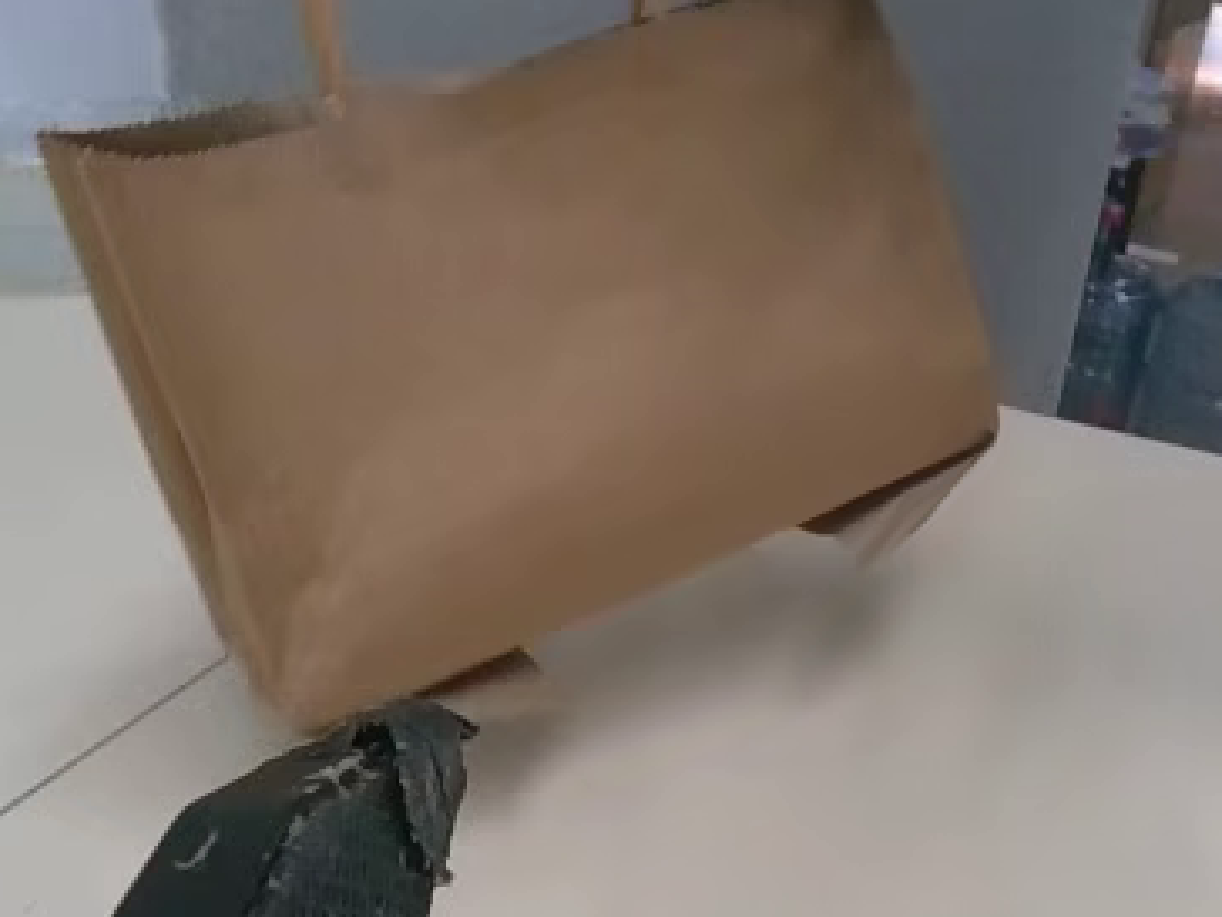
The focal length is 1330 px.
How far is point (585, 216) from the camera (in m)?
0.29
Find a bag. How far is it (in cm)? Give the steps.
Location: (485, 354)
Edges: (110, 338), (906, 82)
Apparent size = √((906 − 110)² + (338 − 82)²) = 836 px
True size ≈ 19.2 cm
Depth = focal length × true size / apparent size = 1330 × 19.2 / 836 = 30.5 cm
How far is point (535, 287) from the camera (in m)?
0.29
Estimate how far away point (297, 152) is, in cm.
26.8
